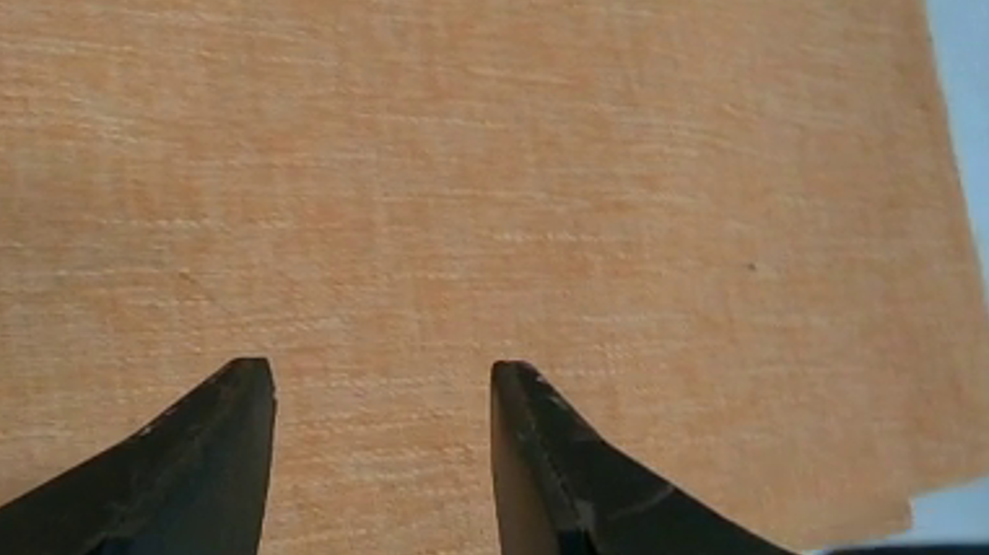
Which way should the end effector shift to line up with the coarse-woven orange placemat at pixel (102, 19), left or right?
left

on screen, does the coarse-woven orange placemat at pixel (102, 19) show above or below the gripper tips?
above

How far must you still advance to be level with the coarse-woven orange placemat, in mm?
93

